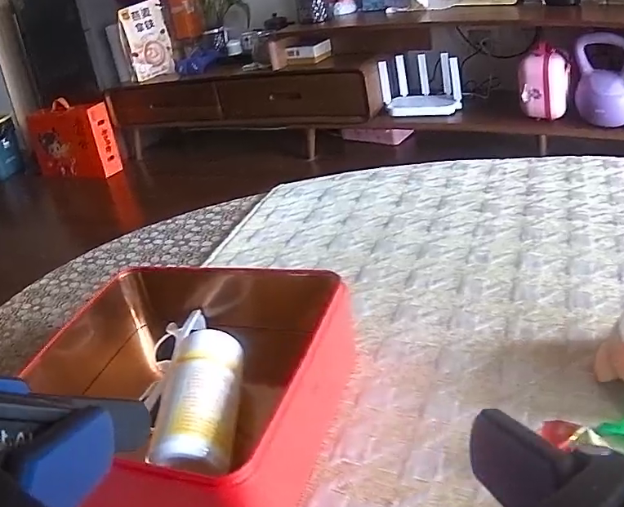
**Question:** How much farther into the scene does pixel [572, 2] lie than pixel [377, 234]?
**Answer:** ~1.08 m

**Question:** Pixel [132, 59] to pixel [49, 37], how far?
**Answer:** ~0.49 m

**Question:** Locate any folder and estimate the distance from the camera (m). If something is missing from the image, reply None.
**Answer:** None

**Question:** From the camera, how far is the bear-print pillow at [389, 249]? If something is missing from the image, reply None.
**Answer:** None

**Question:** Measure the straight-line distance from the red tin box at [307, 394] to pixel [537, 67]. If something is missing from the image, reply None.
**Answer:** ~1.56 m

